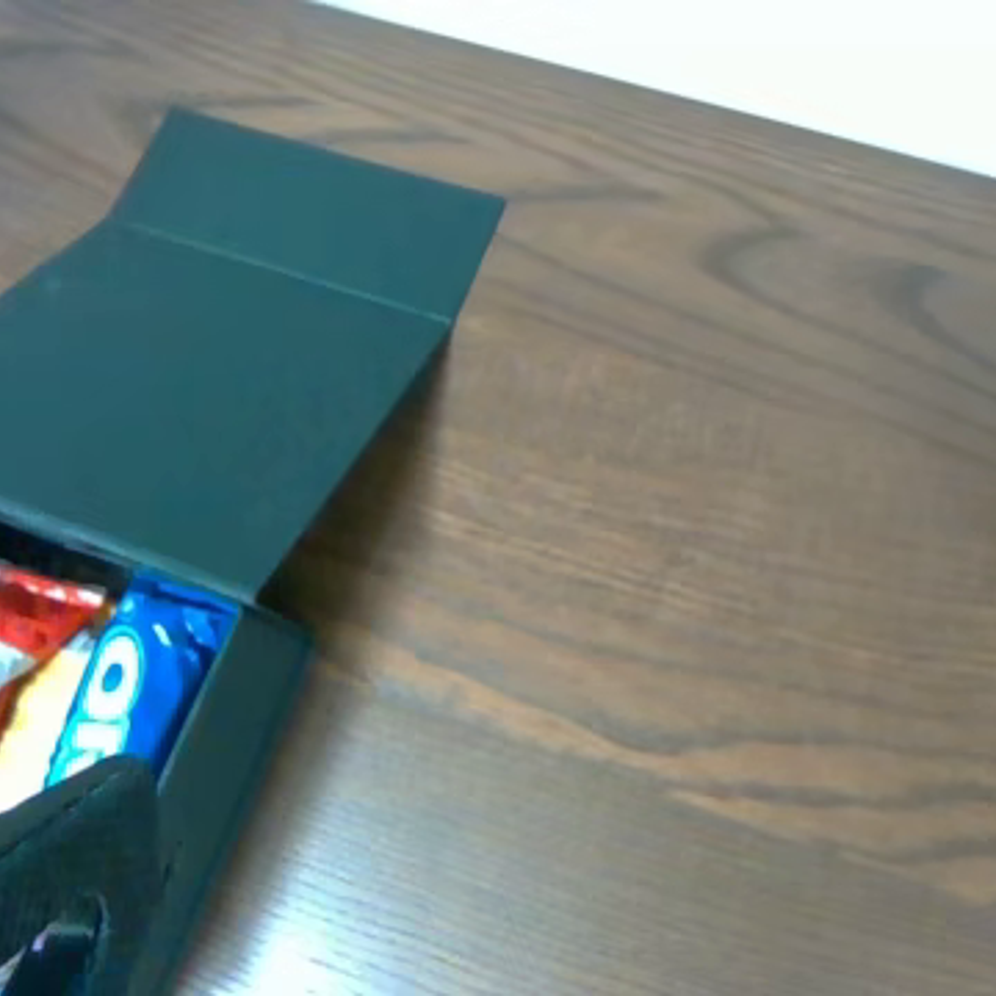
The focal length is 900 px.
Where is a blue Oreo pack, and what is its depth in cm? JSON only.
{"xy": [159, 646], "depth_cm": 33.1}
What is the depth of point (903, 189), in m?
0.472
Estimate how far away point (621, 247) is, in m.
0.465
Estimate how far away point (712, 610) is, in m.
0.408
